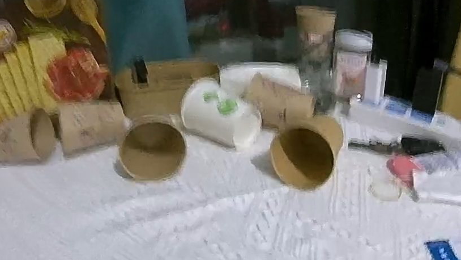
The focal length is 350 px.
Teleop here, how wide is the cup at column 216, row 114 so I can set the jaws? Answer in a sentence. To grasp the cup at column 216, row 114, the gripper must open about 6.0 cm.
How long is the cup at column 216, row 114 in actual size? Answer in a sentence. The longest side of the cup at column 216, row 114 is approximately 10.4 cm.
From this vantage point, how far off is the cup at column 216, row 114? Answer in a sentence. The distance from the camera to the cup at column 216, row 114 comes out to 40.8 cm.
